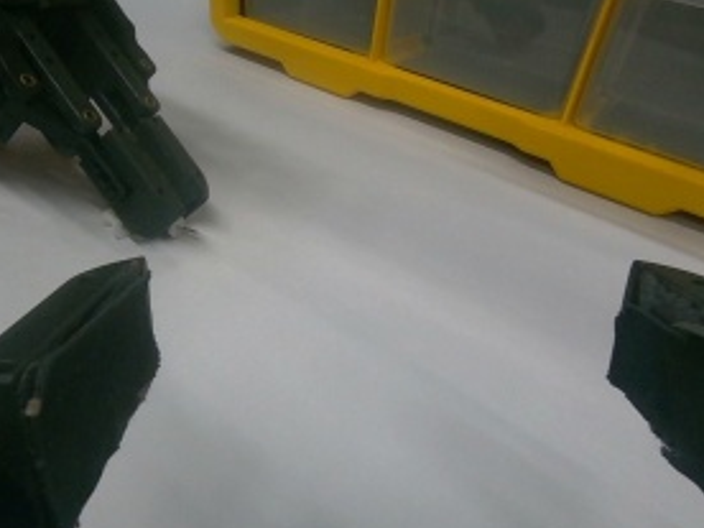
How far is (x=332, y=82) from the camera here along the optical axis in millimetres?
356

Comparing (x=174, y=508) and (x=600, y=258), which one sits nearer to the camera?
(x=174, y=508)

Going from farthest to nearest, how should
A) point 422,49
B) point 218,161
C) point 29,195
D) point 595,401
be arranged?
1. point 422,49
2. point 218,161
3. point 29,195
4. point 595,401

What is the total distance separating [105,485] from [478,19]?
0.28m

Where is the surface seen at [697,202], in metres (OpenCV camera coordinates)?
(0.160, -0.029, 0.264)

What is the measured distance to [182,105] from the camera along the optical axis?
12.84 inches

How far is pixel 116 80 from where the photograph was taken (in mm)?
219

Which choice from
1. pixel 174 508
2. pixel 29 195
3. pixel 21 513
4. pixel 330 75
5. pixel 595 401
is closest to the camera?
pixel 21 513

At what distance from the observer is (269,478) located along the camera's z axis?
149mm

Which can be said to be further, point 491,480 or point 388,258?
point 388,258

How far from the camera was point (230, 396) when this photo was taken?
0.17 m

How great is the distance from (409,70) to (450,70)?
27mm

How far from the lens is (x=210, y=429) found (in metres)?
0.16

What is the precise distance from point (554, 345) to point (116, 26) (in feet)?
0.71

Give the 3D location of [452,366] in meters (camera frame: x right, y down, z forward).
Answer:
(0.033, 0.034, 0.187)

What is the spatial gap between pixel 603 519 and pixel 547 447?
0.02 m

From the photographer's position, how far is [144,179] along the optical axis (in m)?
0.20

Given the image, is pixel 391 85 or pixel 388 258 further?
pixel 391 85

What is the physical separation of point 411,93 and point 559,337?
18.4 centimetres

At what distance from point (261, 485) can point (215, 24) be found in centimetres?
34.5

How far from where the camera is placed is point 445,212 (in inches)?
10.30

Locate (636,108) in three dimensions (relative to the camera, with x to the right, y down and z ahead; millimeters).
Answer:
(136, -75, 271)

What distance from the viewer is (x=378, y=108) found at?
0.35m
